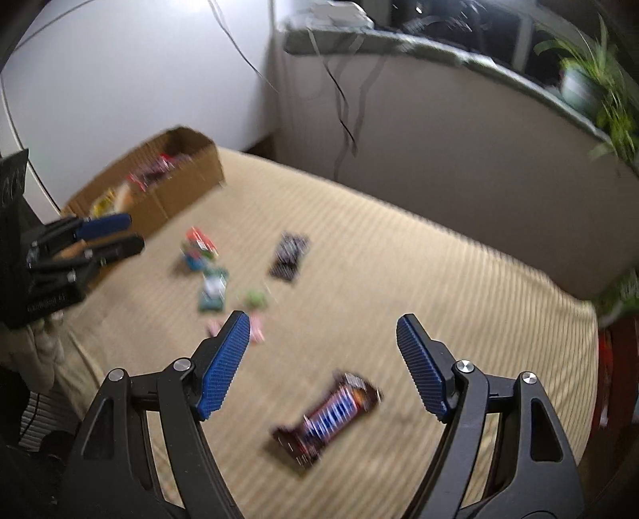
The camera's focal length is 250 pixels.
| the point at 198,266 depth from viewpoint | 23.7 centimetres. |
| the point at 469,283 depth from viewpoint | 22.7 centimetres. |
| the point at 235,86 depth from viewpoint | 47.4 centimetres. |
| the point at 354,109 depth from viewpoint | 51.7 centimetres. |
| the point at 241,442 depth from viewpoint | 14.4 centimetres. |
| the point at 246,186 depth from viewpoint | 31.8 centimetres. |
